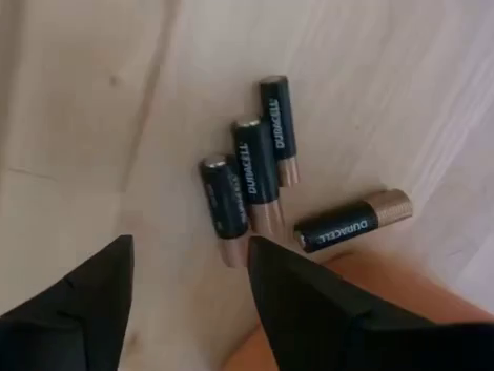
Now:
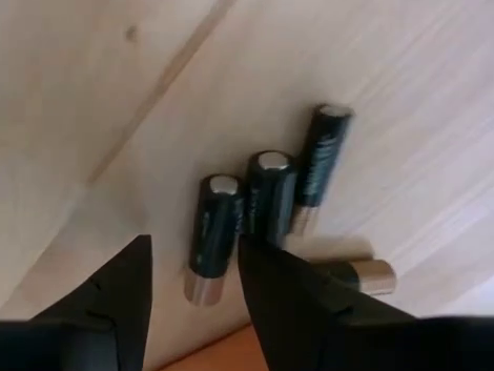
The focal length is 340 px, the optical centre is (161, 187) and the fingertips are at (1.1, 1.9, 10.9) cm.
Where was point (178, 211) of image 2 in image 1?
[194, 192]
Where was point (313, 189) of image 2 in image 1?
[282, 142]
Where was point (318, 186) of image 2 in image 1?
[284, 139]
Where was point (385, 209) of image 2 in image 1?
[370, 143]
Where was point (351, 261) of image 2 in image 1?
[365, 197]
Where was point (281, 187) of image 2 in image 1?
[259, 143]
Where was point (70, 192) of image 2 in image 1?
[112, 200]
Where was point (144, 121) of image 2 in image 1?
[143, 133]
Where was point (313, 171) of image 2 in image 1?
[276, 127]
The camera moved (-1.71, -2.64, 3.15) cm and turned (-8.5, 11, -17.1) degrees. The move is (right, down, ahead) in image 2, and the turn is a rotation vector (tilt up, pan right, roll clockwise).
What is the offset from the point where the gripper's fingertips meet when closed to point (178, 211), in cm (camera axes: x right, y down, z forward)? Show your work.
Same point in image 1: (194, 192)
Lens distortion: small
Corrected for the turn = (194, 192) rotated by (8.5, -11, 17.1) degrees = (134, 142)
Parallax in y = 142 − 211 = -69 px
Pixels from centre = 142 − 187 = -45 px
Depth = (focal length × move down − pixels from centre × move ahead) / parallax = (340 × (-2.64) − (-45) × 3.15) / (-69) = (-897.6 − (-141.75)) / (-69) = -755.85 / (-69) = 11.0 cm
Right of the camera = (x − centre x) × depth / focal length = (178 − 161) × 11.0 / 340 = 0.6 cm
Down from the camera = (y − centre y) × depth / focal length = (211 − 187) × 11.0 / 340 = 0.8 cm
Offset = (right, down, depth) − fingertips = (0.6, 0.8, 11.0) − (1.1, 1.9, 10.9) = (-0.5, -1.1, 0.1) cm
Between the fingers? yes
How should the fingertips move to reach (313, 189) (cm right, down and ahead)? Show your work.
Same point in image 1: (282, 142)
Lens distortion: small
Corrected for the turn = (282, 142) rotated by (8.5, -11, 17.1) degrees = (230, 121)
Parallax in x = 230 − 313 = -83 px
Pixels from centre = 230 − 161 = 69 px
Depth = (focal length × move right − pixels from centre × move ahead) / parallax = (340 × (-1.71) − 69 × 3.15) / (-83) = (-581.4 − 217.35) / (-83) = -798.75 / (-83) = 9.6 cm
Right of the camera = (x − centre x) × depth / focal length = (313 − 161) × 9.6 / 340 = 4.3 cm
Down from the camera = (y − centre y) × depth / focal length = (189 − 187) × 9.6 / 340 = 0.1 cm
Offset = (right, down, depth) − fingertips = (4.3, 0.1, 9.6) − (1.1, 1.9, 10.9) = (3.2, -1.8, -1.3) cm
Between the fingers? no
